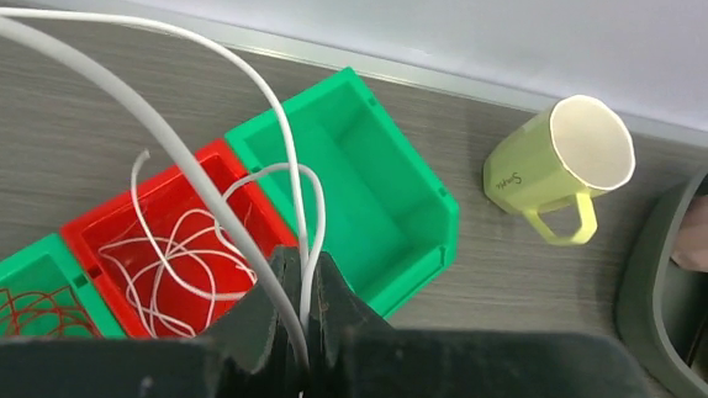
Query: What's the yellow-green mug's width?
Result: Around 8.8 cm
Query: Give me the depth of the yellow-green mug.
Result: Around 36.8 cm
